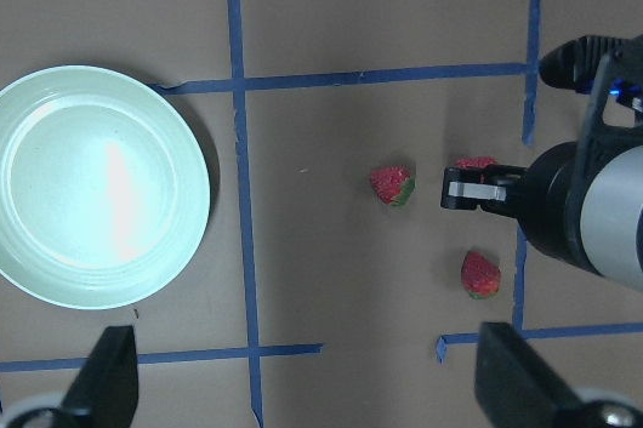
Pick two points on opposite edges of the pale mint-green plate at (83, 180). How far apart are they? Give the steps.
Physical size ≈ 19.8 cm
Edge pixels: (0, 271), (168, 103)
Apparent size = √((168 − 0)² + (271 − 103)²) = 238 px
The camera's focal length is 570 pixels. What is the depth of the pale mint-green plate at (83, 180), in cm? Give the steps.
Distance from the camera = focal length × physical size / apparent size = 570 × 19.8 / 238 = 47.4 cm
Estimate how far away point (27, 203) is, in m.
0.470
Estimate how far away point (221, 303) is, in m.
0.500
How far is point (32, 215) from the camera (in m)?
0.472
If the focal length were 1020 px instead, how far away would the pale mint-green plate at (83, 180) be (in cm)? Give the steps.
Distance from the camera = focal length × physical size / apparent size = 1020 × 19.8 / 238 = 84.9 cm
